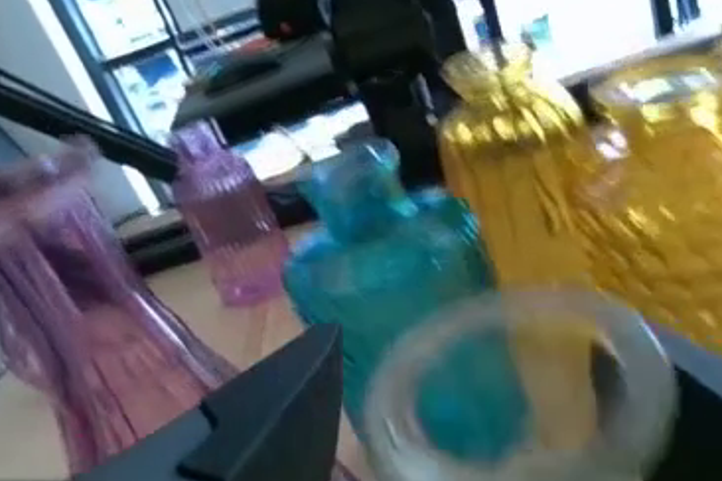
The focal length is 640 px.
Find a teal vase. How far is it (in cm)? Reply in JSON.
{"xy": [387, 265], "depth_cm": 17.4}
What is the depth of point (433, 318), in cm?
17.9
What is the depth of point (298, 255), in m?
0.186
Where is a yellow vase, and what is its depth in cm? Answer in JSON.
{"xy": [697, 194], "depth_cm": 17.2}
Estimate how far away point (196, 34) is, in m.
3.024
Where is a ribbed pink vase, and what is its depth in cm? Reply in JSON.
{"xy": [219, 194], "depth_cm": 44.4}
